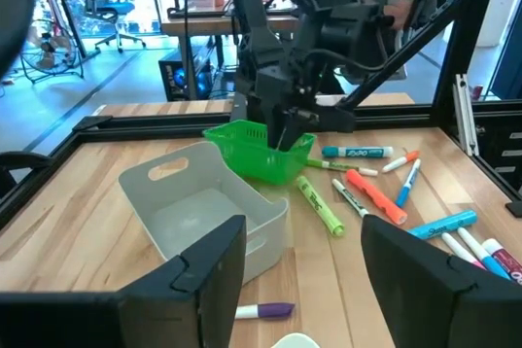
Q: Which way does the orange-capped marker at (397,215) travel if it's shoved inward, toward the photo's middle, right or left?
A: Left.
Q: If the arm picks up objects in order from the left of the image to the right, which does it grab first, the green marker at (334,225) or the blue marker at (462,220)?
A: The green marker.
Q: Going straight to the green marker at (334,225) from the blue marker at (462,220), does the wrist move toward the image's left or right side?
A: Left.
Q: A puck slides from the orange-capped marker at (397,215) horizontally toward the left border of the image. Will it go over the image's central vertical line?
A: Yes.
